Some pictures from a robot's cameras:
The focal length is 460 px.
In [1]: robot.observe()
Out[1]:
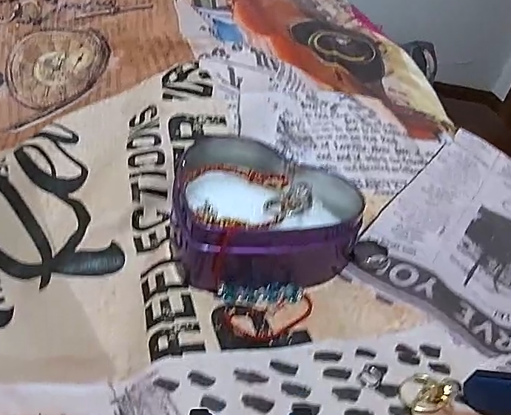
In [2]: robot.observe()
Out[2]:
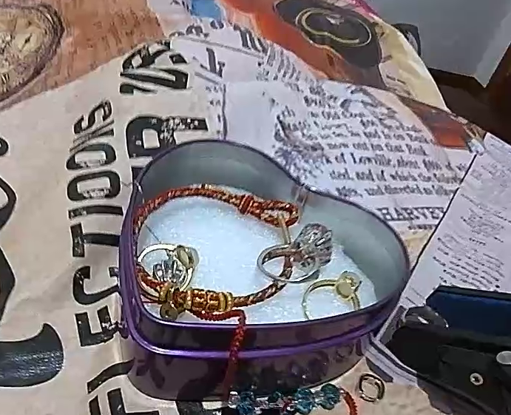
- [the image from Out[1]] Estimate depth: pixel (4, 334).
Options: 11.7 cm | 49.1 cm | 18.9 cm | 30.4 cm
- 18.9 cm
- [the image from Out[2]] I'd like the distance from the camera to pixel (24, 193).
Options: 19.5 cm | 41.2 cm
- 19.5 cm
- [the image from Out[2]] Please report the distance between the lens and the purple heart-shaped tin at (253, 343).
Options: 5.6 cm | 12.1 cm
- 12.1 cm
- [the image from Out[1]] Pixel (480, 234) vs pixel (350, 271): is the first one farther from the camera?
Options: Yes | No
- Yes
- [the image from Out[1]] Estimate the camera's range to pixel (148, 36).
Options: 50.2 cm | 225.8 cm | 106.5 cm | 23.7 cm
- 50.2 cm
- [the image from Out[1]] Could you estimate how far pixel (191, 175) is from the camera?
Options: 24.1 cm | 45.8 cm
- 24.1 cm
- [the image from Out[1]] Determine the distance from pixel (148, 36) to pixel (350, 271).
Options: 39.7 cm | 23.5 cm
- 39.7 cm
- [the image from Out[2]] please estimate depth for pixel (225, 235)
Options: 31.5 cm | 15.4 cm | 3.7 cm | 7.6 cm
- 15.4 cm
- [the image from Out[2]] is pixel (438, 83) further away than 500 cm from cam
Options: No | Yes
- No
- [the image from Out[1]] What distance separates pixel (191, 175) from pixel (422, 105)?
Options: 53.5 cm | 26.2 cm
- 53.5 cm
